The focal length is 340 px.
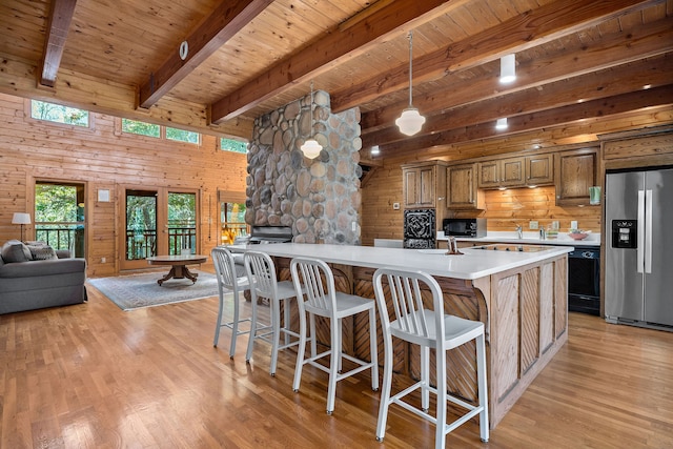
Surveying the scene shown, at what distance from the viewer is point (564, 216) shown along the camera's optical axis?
5.15 metres

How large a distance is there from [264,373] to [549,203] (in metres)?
4.90

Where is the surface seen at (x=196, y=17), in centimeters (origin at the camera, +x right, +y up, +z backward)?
(-114, 169, -280)

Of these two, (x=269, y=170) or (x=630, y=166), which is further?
(x=269, y=170)

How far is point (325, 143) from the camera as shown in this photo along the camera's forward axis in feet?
14.1

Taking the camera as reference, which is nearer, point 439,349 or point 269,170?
point 439,349

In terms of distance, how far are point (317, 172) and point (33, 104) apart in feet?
20.2

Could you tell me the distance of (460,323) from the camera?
6.20ft

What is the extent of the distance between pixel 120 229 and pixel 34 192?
5.28 ft

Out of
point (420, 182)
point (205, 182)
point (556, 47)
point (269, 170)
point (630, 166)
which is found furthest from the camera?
point (205, 182)

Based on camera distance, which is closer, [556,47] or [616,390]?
[616,390]

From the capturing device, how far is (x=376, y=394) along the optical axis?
231cm

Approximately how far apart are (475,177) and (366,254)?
3942mm

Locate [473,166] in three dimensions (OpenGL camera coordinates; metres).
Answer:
(2.32, 0.98, -5.80)

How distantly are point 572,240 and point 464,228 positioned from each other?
5.01 ft

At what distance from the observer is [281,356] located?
9.76 feet

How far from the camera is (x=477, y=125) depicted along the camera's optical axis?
18.2ft

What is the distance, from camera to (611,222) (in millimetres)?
3924

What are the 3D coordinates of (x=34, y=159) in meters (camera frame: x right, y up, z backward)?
(-5.75, 1.24, -6.53)

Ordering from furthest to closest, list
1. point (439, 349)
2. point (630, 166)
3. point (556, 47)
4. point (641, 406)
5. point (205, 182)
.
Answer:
point (205, 182) → point (630, 166) → point (556, 47) → point (641, 406) → point (439, 349)

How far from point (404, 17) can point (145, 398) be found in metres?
3.13

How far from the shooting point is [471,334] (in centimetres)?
176

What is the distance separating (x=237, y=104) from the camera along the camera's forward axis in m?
4.31
